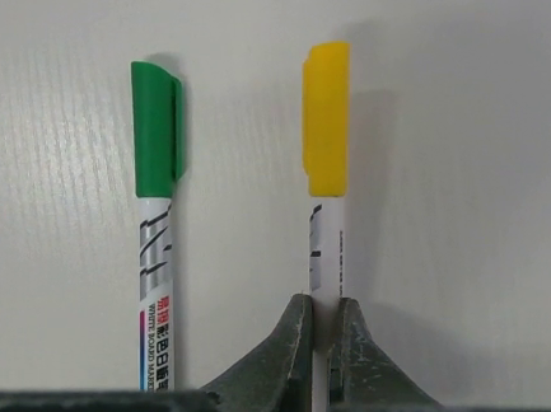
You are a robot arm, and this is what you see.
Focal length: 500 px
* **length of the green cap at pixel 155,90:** 4 cm
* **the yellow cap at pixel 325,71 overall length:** 4 cm
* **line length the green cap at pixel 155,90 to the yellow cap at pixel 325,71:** 6 cm
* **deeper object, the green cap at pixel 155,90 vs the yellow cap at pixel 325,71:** the green cap
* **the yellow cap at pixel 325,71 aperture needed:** 1 cm
